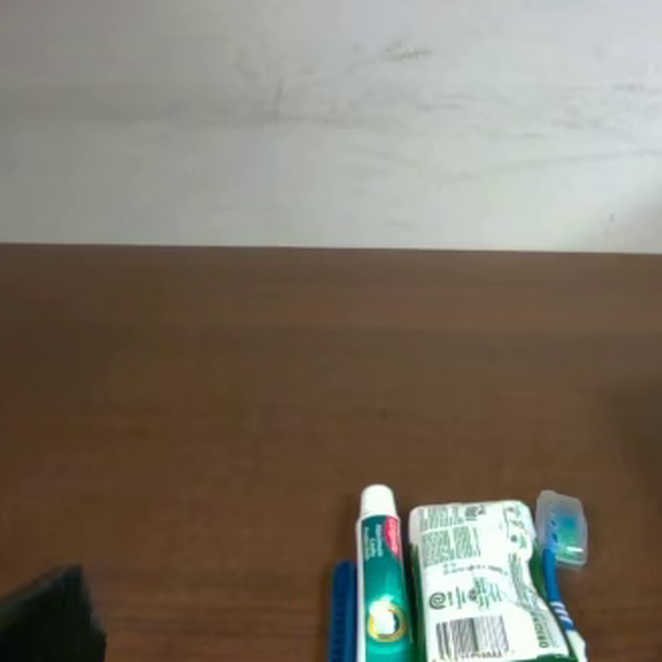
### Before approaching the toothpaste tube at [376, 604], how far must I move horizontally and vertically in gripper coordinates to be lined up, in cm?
The alignment correction needed for the toothpaste tube at [376, 604] in the tool frame is 1.7 cm left and 13.3 cm down.

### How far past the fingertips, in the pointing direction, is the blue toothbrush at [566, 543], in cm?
Estimated 16.7 cm.

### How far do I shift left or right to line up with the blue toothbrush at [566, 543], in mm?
Around 69 mm right.

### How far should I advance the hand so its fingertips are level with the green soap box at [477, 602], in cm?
The green soap box at [477, 602] is 11.5 cm ahead.

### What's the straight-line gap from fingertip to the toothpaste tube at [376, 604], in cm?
Around 18.4 cm to the toothpaste tube at [376, 604].

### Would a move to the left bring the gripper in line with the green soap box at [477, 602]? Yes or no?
No.

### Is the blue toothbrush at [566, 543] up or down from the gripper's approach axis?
To aim directly at the blue toothbrush at [566, 543], the end effector must shift, in its own frame, down.

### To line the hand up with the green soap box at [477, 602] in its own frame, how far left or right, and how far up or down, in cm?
The alignment correction needed for the green soap box at [477, 602] in the tool frame is 2.3 cm right and 12.0 cm down.

